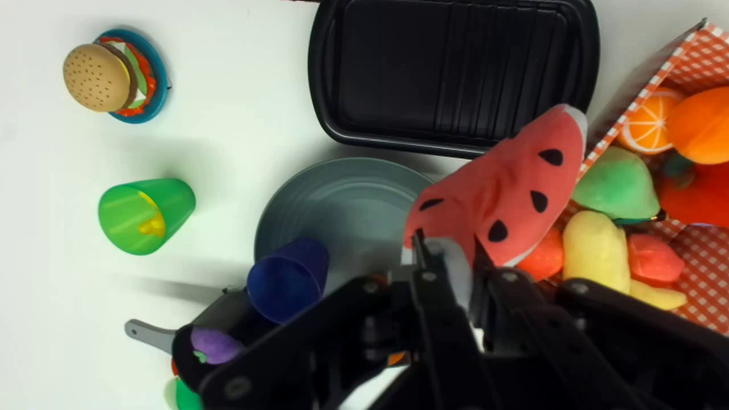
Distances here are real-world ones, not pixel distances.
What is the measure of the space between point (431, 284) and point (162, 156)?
0.47 metres

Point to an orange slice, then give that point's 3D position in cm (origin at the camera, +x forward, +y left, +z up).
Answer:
(649,124), at (34.3, -23.3, 6.7)

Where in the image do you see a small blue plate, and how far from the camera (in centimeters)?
(159, 72), 45.7 centimeters

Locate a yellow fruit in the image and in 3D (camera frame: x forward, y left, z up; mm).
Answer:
[596, 247], at (360, -198, -36)

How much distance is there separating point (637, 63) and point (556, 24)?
8.1 cm

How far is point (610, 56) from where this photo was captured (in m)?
0.38

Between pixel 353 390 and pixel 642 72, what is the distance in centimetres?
38.6

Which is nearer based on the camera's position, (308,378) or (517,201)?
(308,378)

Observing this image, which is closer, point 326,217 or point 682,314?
point 682,314

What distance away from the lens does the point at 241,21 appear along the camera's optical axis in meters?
0.43

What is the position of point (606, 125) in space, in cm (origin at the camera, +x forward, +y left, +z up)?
(33.3, -19.1, 6.4)

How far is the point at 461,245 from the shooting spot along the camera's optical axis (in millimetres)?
152

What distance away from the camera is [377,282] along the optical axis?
12.2 cm

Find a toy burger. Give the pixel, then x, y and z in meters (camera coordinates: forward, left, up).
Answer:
(98, 78), at (0.413, 0.264, 0.126)

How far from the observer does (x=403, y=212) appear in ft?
1.50

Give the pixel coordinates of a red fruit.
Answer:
[697,196]

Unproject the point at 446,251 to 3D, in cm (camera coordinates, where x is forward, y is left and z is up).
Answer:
(14.7, -2.8, -1.6)

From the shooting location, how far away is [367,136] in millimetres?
419

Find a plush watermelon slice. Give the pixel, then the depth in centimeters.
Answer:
(529, 182), 17.4 centimeters

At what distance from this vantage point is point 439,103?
42.0 centimetres

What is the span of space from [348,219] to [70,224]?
38.5cm

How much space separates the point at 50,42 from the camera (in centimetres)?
48.0

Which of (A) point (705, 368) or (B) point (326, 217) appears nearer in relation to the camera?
(A) point (705, 368)
